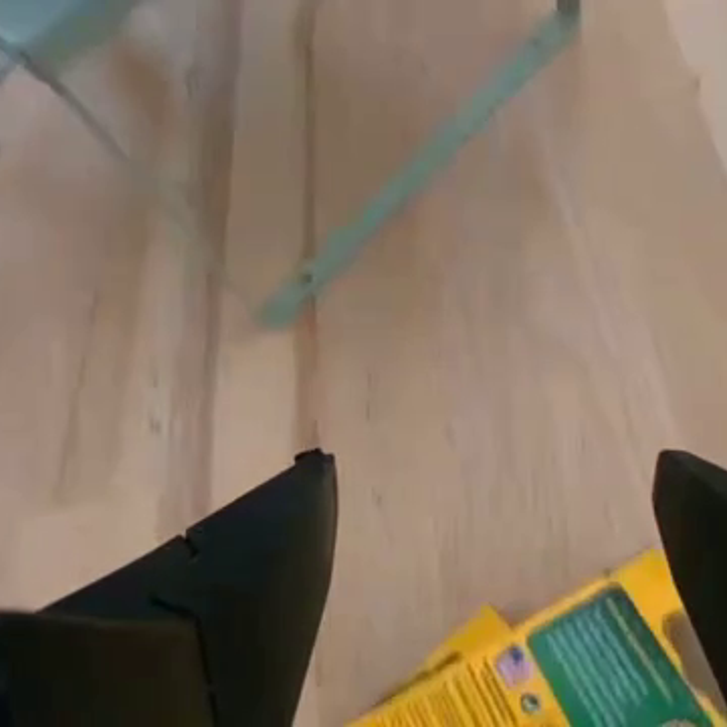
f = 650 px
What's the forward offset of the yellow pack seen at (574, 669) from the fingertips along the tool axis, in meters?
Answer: Approximately 0.05 meters.
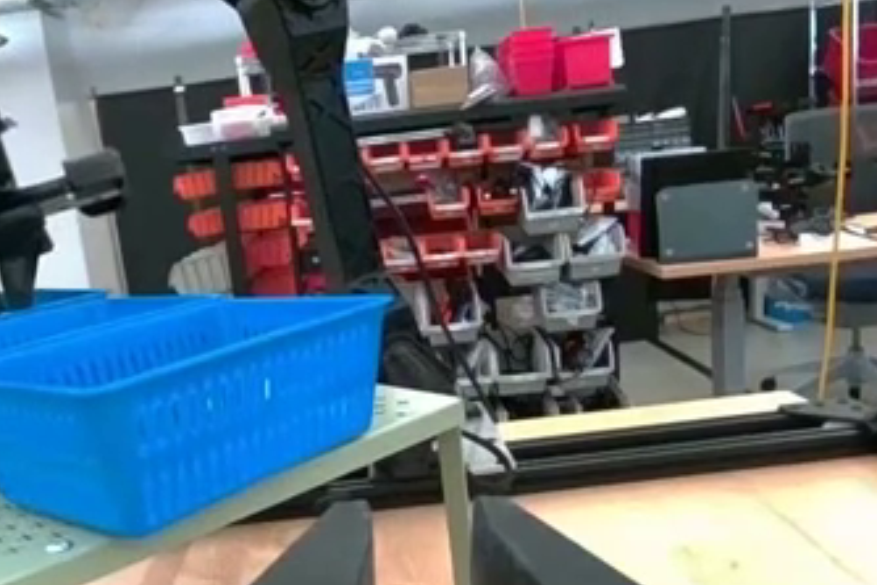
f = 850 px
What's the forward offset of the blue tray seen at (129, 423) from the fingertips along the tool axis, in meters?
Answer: Approximately 0.15 meters.
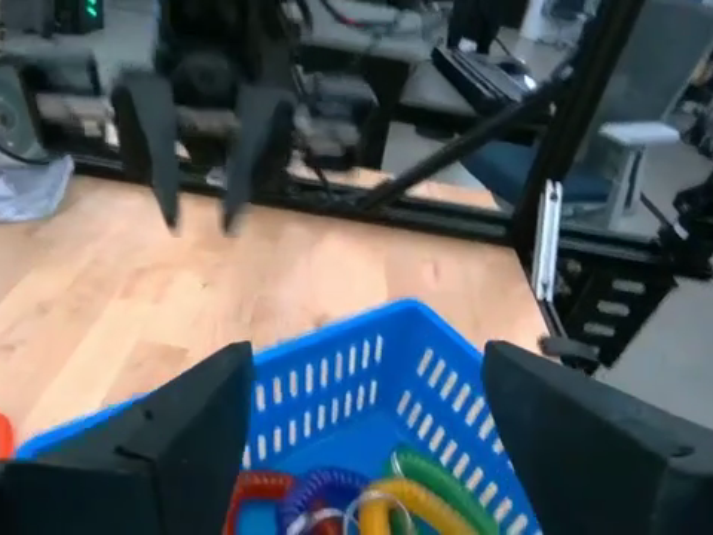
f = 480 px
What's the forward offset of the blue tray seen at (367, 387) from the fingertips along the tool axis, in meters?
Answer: Approximately 0.22 meters.
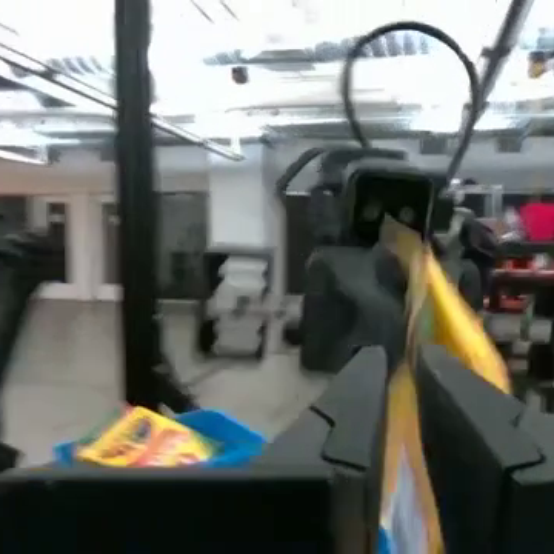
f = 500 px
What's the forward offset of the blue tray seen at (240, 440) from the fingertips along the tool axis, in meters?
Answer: Approximately 0.29 meters.
